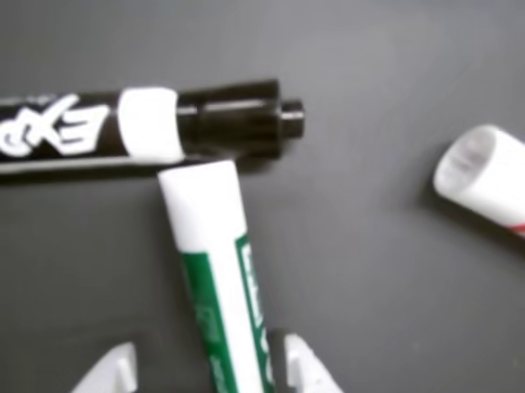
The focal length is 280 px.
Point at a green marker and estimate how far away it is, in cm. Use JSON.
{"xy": [216, 294], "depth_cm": 6.8}
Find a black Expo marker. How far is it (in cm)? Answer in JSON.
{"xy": [163, 124], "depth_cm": 6.1}
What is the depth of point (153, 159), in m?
0.065
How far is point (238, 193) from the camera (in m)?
0.068
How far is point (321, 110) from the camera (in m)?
0.073
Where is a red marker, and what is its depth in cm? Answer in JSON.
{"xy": [485, 175], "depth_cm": 5.9}
